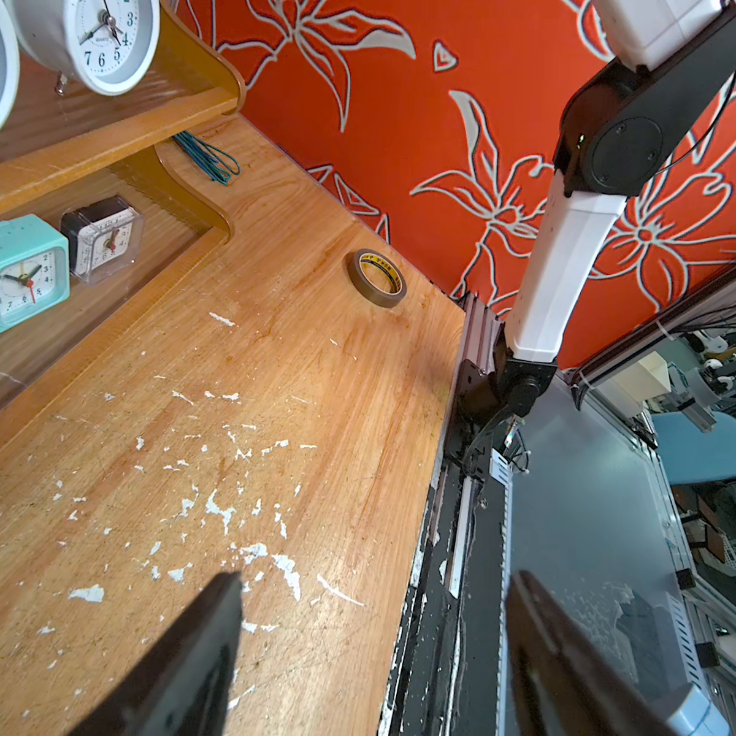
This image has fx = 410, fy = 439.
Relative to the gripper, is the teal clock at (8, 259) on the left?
yes
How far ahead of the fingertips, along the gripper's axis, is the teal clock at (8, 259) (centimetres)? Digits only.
20.5
